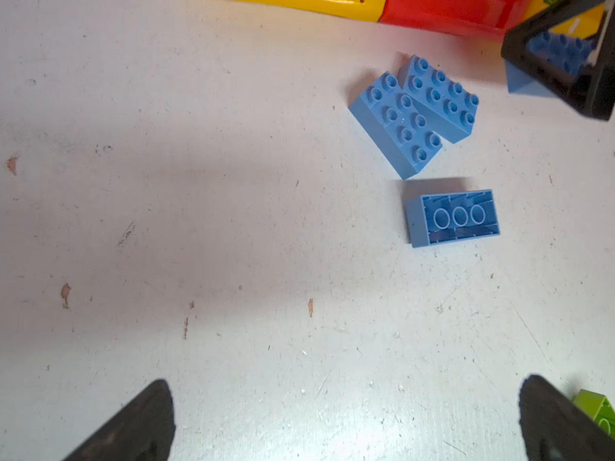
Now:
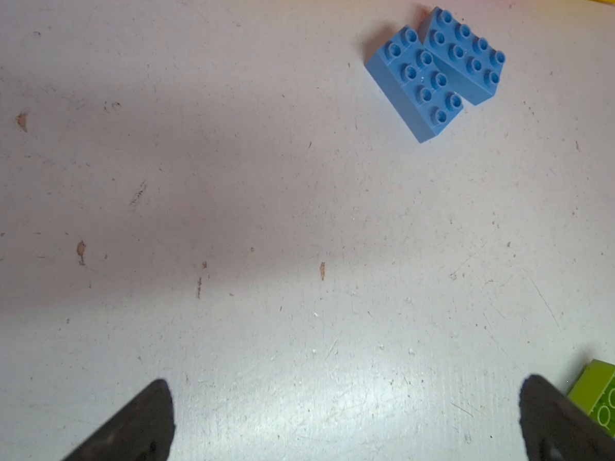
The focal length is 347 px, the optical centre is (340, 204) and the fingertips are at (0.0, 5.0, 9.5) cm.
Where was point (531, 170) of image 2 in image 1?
[510, 204]
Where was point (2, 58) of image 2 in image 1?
out of view
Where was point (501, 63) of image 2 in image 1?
[475, 105]
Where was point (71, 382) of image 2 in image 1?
[48, 434]
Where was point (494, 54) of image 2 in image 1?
[469, 97]
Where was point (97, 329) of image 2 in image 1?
[78, 375]
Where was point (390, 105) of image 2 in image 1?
[373, 144]
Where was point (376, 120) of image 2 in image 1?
[360, 159]
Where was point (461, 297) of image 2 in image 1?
[449, 330]
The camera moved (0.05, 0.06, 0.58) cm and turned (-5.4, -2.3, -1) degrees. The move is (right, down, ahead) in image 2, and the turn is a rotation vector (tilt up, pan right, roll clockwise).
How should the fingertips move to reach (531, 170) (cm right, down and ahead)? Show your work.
Match in image 1: (510, 204)
Lens distortion: small
With the camera's turn undone = (510, 204) rotated by (5.4, 2.3, 1) degrees = (529, 174)
Disparity in y = 174 − 170 = 4 px, too small to triangulate
Estimated depth ≈ 27.4 cm
Right of the camera ≈ 15.1 cm
Down from the camera ≈ -2.5 cm
Offset = (right, down, depth) − fingertips = (15.1, -2.5, 27.4) − (0.0, 5.0, 9.5) = (15.1, -7.5, 17.9) cm
Would closing now pinch that exact spot? no
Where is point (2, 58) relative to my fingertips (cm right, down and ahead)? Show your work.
Match in image 1: out of view, so can't triangulate
Estimated depth ≈ 16.3 cm
Right of the camera ≈ -15.9 cm
Down from the camera ≈ -6.5 cm
Offset = (right, down, depth) − fingertips = (-15.9, -6.5, 16.3) − (0.0, 5.0, 9.5) = (-15.9, -11.5, 6.8) cm
Would closing now pinch that exact spot? no
